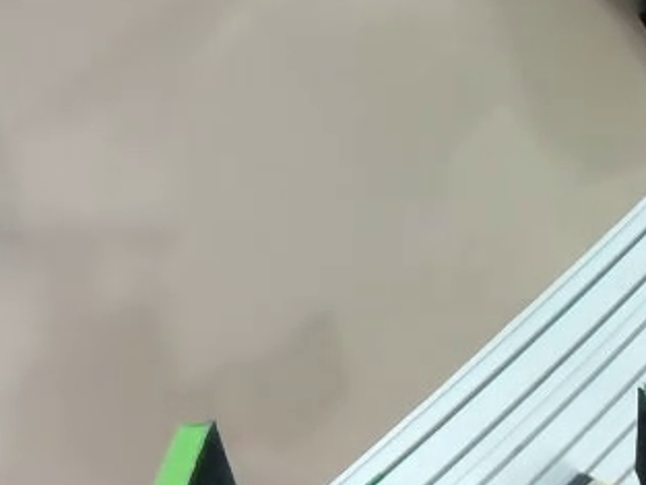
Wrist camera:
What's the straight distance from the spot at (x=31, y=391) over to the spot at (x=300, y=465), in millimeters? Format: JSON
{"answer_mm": 132}

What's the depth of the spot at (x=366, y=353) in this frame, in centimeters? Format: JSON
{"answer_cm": 36.4}

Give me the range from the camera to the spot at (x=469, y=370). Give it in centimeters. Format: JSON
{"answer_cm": 52.9}

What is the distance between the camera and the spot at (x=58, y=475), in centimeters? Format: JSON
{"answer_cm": 32.7}

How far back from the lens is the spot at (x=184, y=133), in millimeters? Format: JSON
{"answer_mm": 342}

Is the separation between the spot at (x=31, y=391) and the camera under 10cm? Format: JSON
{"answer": false}

